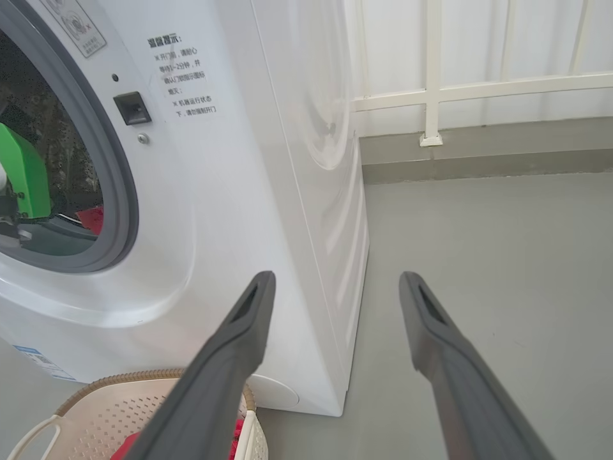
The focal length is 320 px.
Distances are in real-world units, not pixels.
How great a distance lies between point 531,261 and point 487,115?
23.31 inches

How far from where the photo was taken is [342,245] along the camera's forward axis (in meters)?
0.433

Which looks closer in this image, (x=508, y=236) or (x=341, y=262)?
(x=341, y=262)

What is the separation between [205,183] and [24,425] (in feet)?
2.138

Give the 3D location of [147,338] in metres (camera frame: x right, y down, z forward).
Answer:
(-0.198, 0.135, 0.394)

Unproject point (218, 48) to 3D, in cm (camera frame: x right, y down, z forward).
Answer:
(-4.9, -9.9, 17.0)

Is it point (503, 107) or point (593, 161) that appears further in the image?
point (503, 107)

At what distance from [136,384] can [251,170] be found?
0.380 m

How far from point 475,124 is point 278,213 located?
1024mm

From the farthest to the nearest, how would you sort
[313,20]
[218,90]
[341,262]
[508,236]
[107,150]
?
1. [508,236]
2. [341,262]
3. [313,20]
4. [107,150]
5. [218,90]

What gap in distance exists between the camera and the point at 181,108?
196 mm

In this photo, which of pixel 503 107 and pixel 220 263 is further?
pixel 503 107

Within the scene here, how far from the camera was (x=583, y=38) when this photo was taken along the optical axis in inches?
28.97

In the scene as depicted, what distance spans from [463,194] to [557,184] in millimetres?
254

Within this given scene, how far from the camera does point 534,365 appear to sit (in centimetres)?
44.0

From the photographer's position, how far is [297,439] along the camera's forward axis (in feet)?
1.405

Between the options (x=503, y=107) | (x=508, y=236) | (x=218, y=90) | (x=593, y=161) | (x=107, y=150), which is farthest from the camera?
(x=503, y=107)

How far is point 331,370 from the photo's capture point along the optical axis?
0.368 meters

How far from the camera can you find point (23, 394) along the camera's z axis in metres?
0.604

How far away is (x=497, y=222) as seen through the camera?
72.3 cm

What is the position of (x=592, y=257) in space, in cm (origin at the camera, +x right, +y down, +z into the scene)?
(57.2, 5.5, 57.7)

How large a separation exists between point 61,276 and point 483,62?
43.05 inches

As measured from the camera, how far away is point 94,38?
20.1 centimetres
